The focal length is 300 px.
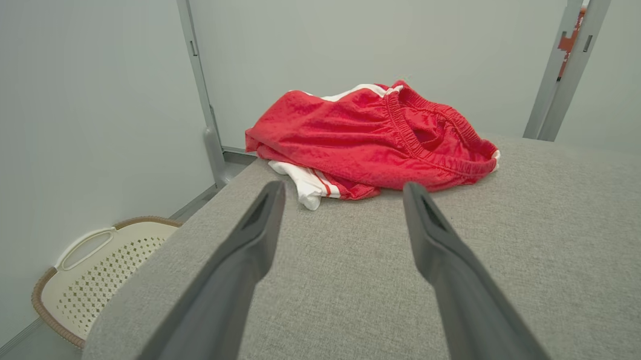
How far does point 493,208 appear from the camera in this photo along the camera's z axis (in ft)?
0.96

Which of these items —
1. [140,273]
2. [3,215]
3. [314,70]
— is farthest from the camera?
[314,70]

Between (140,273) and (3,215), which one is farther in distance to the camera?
(3,215)

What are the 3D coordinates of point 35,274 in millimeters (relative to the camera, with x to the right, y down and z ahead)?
(-487, 162, 506)

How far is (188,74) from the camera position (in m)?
0.71

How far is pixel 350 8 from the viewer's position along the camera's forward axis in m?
0.72

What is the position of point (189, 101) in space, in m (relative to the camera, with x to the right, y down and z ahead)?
(-0.317, -0.191, 0.726)

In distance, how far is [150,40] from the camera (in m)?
0.61

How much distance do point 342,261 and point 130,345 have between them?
0.562 ft

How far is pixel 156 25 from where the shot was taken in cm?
61.3

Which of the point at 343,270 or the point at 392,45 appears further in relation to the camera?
the point at 392,45

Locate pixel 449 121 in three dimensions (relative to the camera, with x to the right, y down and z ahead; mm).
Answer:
(146, -67, 326)

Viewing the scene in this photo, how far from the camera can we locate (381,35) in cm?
72.8

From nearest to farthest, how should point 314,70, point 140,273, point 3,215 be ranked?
point 140,273 → point 3,215 → point 314,70

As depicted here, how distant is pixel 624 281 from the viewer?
21.6 centimetres

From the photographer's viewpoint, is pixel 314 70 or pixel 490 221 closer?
pixel 490 221

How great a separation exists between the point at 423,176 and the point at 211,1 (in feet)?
2.77

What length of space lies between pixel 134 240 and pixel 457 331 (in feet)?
2.41

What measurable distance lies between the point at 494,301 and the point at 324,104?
310 millimetres

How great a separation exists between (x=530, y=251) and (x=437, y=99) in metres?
0.59

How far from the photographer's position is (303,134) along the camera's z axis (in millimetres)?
339

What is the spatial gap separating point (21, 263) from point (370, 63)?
820 mm

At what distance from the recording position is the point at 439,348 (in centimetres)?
19.6
